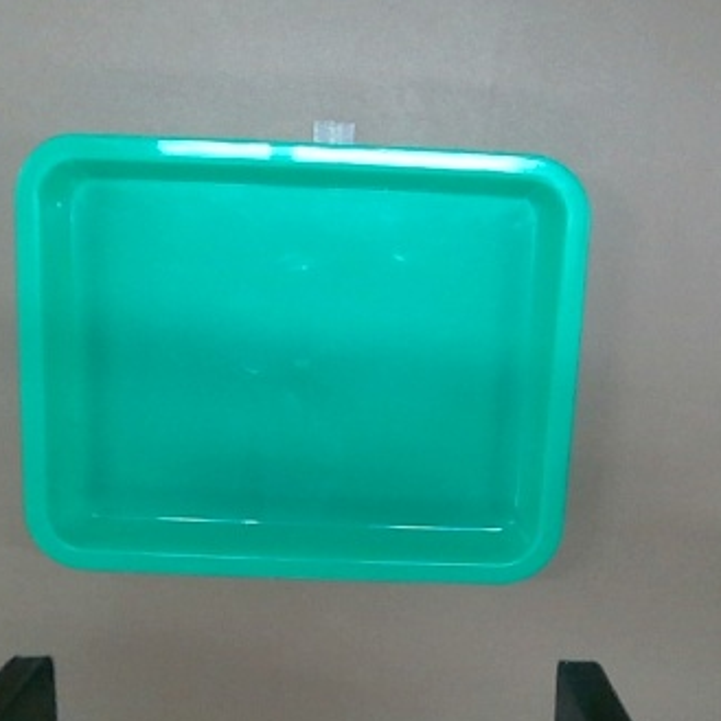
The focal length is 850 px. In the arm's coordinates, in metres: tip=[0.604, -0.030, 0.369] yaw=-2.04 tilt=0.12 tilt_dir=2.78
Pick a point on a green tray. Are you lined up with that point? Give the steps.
Green tray: at (303, 360)
Spot straight below the gripper: (337, 335)
Error right in the picture ≈ -0.021 m
Error up in the picture ≈ -0.016 m
Picture right, in the arm's axes = (cos(yaw), sin(yaw)) = (cos(-2.04), sin(-2.04)) = (-0.452, -0.892)
Picture up, in the arm's axes = (-sin(yaw), cos(yaw)) = (0.892, -0.452)
Move = error right × picture right + error up × picture up = -0.021 × (-0.452, -0.892) + (-0.016) × (0.892, -0.452) = (-0.005, 0.026) m
Goal = tip + move = (0.604, -0.030) + (-0.005, 0.026) = (0.599, -0.004) m
Length of the move = √((-0.005)² + 0.026²) = 0.026 m
Lined up (within 0.02 m)? 0.026 ≥ 0.02, so no
